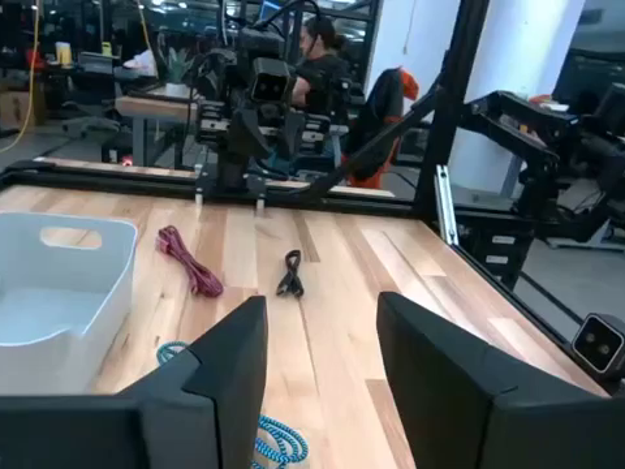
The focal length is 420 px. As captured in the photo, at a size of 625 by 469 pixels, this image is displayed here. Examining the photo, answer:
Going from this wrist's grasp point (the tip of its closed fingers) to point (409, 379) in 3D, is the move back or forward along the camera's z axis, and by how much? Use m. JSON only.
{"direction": "back", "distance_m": 0.025}

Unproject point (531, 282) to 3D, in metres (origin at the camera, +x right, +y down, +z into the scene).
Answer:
(1.399, 0.306, 2.791)

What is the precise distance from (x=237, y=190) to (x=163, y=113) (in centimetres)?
133.8

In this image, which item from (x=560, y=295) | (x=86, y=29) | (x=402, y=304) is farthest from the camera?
(x=86, y=29)

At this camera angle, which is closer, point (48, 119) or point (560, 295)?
point (560, 295)

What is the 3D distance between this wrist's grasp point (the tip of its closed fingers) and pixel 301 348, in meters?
0.296

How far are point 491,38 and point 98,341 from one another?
4818 millimetres

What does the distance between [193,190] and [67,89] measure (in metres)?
4.194

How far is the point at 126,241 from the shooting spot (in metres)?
0.386

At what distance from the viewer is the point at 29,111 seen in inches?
158.45

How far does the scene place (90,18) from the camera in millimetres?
3721

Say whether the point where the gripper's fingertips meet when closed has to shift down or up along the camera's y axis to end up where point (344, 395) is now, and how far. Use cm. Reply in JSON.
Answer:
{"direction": "down", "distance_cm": 11.1}

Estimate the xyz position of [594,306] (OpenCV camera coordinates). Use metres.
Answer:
(1.687, 0.435, 2.633)

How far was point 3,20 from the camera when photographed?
11.105ft

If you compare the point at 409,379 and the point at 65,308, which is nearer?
the point at 409,379

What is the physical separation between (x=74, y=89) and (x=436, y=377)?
4834 millimetres

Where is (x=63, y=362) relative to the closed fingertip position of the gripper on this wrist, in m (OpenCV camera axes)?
(-0.155, 0.059, 0.136)

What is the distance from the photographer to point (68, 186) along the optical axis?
689 mm

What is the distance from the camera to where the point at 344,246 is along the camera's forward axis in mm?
639

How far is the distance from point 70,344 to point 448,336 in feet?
0.815

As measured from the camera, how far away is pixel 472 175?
447.7 cm

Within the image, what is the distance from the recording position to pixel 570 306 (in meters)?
2.582

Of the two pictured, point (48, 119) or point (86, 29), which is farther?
point (48, 119)

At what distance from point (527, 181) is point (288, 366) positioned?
0.715m

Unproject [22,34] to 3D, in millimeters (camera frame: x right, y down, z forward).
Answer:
(-2514, -1736, 3465)

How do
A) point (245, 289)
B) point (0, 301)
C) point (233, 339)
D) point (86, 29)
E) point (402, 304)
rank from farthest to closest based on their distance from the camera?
1. point (86, 29)
2. point (245, 289)
3. point (0, 301)
4. point (402, 304)
5. point (233, 339)

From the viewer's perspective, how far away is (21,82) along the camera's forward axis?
4013mm
